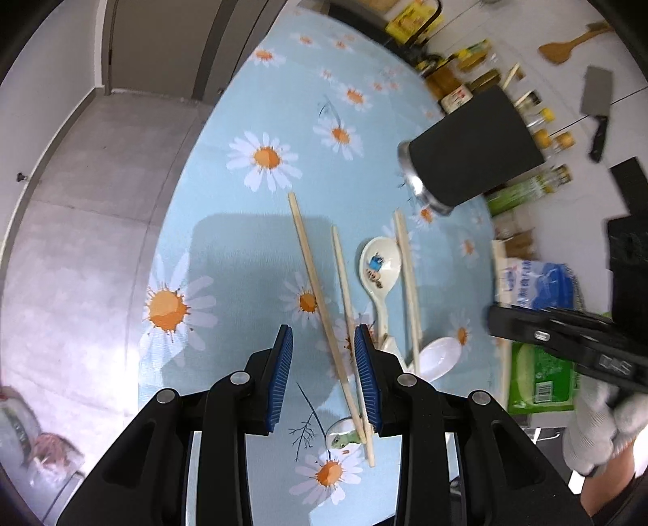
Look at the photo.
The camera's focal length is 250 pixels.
> What's the z-distance of pixel (x=292, y=317) from the camera?
Pixel (x=292, y=317) sits 159mm from the camera.
> What's the z-distance of the tablecloth at (x=227, y=250) from the camera?
The tablecloth at (x=227, y=250) sits 148mm from the camera.
> What's the z-distance of pixel (x=454, y=253) from the camera?
Pixel (x=454, y=253) sits 291mm from the camera.
> What's the z-distance of pixel (x=412, y=259) from the camera?
Pixel (x=412, y=259) sits 239mm from the camera.
> What's the z-distance of pixel (x=188, y=179) from the camera?
Pixel (x=188, y=179) sits 143mm from the camera.
> What's the z-distance of pixel (x=384, y=260) from the camera?
Pixel (x=384, y=260) sits 207mm from the camera.
> What's the range from the camera to pixel (x=170, y=128)?
Pixel (x=170, y=128) sits 965mm from the camera.
> Guess how far pixel (x=373, y=231) is from the lens.
The camera is separated from pixel (x=373, y=231) by 219mm.
